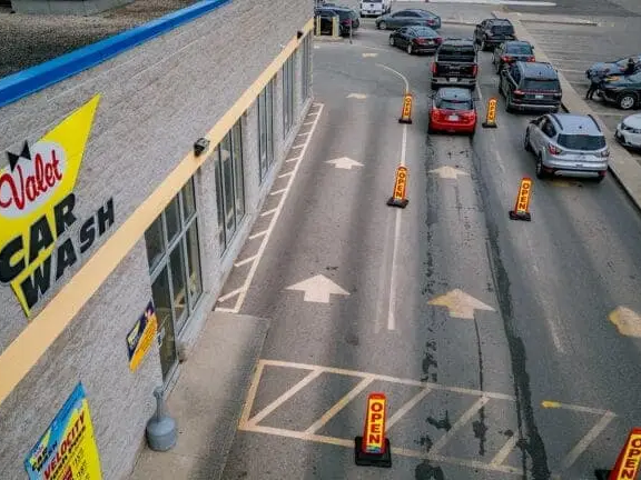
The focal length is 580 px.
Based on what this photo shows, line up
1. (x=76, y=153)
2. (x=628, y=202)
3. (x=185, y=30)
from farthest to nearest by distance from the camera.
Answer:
(x=628, y=202), (x=185, y=30), (x=76, y=153)

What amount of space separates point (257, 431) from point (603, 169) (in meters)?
14.9

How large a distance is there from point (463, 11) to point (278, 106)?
128 feet

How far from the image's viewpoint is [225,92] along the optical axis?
12.3 meters

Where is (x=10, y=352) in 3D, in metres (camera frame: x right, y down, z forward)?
(-2.96, 1.08, 5.49)

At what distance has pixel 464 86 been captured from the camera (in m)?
28.5

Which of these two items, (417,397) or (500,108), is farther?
(500,108)

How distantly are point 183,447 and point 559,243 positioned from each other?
11.5 meters

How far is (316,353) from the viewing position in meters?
11.9

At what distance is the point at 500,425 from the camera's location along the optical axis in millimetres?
10353

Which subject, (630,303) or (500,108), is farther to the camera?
(500,108)

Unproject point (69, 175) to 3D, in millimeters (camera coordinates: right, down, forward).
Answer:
(-2711, -703, 6233)

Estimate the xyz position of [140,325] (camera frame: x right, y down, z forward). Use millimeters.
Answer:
(-2713, 1285, 8738)

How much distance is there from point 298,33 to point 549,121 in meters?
9.55

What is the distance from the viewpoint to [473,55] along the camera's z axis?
28177 millimetres

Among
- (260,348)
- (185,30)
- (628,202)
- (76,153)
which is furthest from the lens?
(628,202)

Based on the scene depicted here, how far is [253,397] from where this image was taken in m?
10.8

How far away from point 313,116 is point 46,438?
21076 mm

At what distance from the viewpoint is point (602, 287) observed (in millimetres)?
14280

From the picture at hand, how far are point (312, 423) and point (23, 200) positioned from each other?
6.56 m

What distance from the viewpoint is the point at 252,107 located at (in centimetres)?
1556

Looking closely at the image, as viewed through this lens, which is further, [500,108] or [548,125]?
[500,108]

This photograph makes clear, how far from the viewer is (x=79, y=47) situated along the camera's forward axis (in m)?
7.98
